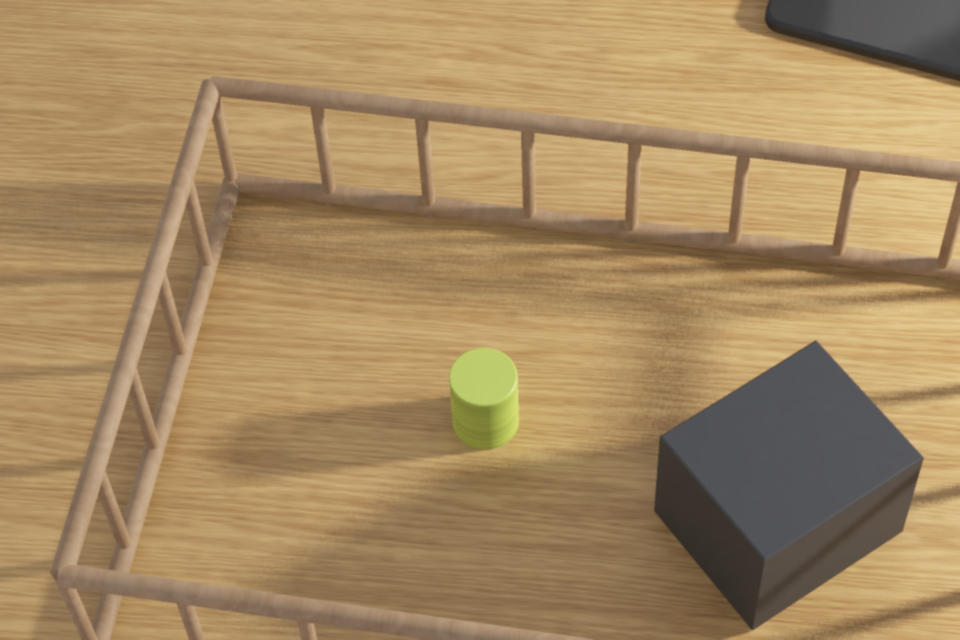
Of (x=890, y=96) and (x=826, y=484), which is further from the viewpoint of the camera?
(x=890, y=96)

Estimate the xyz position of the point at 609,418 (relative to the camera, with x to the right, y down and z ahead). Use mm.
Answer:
(58, 44, 955)

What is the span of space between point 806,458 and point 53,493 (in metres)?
0.33

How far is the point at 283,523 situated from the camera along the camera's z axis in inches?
36.69

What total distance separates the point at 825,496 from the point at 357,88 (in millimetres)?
342

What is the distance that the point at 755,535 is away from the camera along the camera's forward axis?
0.85 m

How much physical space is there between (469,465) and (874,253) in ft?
0.70

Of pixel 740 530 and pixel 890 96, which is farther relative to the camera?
pixel 890 96

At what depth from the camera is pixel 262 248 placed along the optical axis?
1.01 metres

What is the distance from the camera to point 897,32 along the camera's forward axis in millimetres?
1061

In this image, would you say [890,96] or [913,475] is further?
[890,96]

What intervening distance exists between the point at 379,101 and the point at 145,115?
0.16 metres

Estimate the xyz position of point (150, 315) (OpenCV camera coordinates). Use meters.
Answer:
(-0.138, -0.002, 0.898)

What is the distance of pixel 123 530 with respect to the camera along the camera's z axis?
90.4cm

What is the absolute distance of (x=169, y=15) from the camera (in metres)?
1.09

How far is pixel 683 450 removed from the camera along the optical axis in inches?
34.24

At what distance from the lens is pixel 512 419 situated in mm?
939

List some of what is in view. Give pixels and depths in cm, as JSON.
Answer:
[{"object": "box", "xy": [785, 483], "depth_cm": 86.0}]
